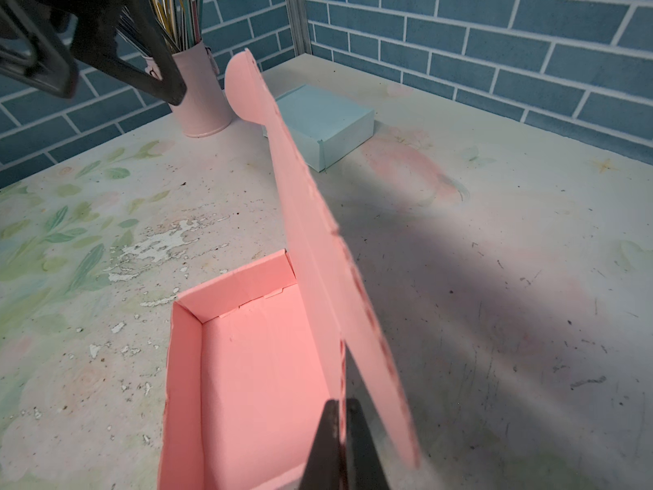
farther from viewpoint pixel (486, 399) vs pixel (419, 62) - pixel (419, 62)
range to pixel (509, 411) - 19.0 centimeters
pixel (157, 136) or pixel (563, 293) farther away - pixel (157, 136)
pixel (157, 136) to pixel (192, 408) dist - 48.3 centimeters
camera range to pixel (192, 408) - 20.9 centimeters
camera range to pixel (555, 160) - 35.0 centimeters
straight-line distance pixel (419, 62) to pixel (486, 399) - 54.8 centimeters
